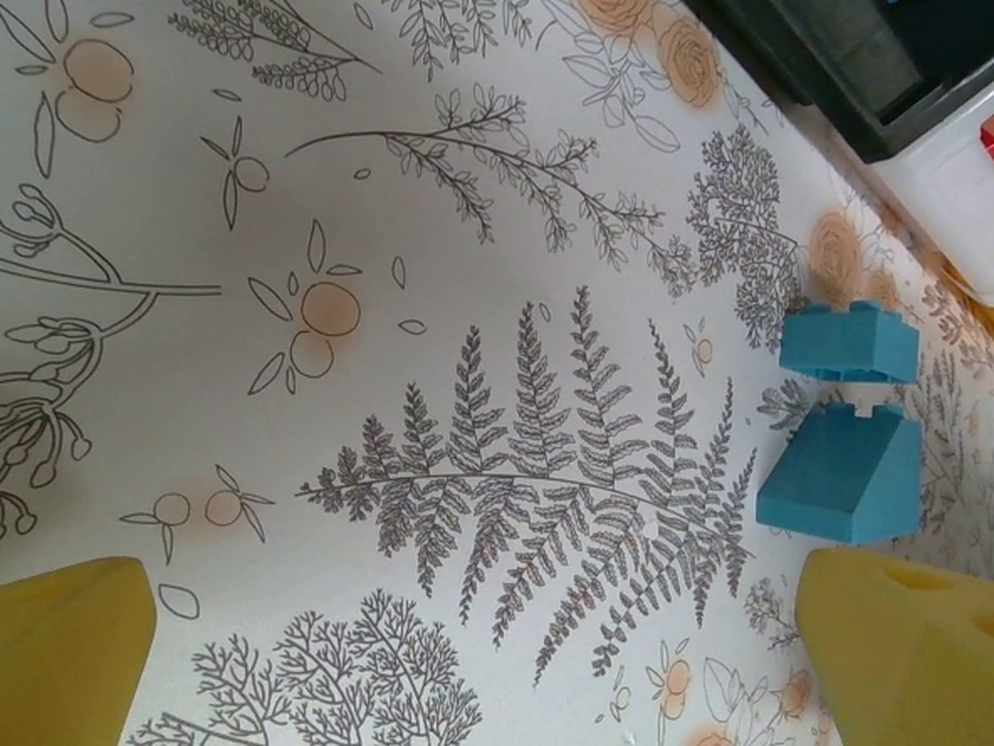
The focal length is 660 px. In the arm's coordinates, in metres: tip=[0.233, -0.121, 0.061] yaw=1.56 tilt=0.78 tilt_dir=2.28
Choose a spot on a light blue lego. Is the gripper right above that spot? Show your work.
Light blue lego: pixel (865, 343)
Where the gripper would land: (329, 519)
Error right in the picture ≈ 0.170 m
Error up in the picture ≈ 0.036 m
Picture right, in the arm's axes = (cos(yaw), sin(yaw)) = (cos(1.56), sin(1.56)) = (0.011, 1.000)
Picture up, in the arm's axes = (-sin(yaw), cos(yaw)) = (-1.000, 0.011)
Move = error right * picture right + error up * picture up = 0.170 * (0.011, 1.000) + 0.036 * (-1.000, 0.011) = (-0.034, 0.170) m
Target = tip + move = (0.233, -0.121) + (-0.034, 0.170) = (0.199, 0.049) m
Length of the move = sqrt((-0.034)^2 + 0.170^2) = 0.173 m
Lined up (within 0.02 m)? 0.173 >= 0.02, so no
